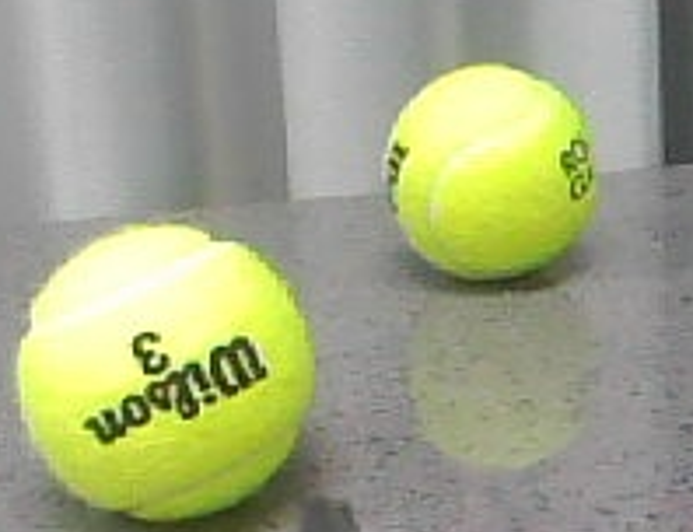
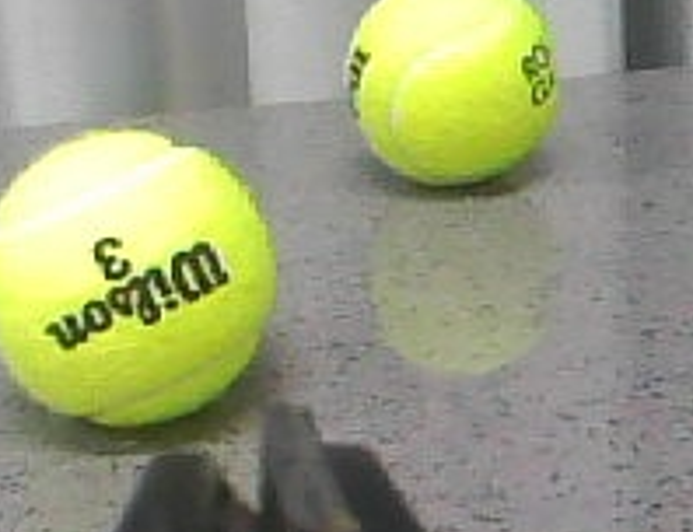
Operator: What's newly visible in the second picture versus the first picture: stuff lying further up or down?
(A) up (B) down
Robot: (B)
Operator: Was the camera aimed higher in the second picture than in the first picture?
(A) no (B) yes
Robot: (A)
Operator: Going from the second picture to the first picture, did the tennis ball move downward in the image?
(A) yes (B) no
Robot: (A)
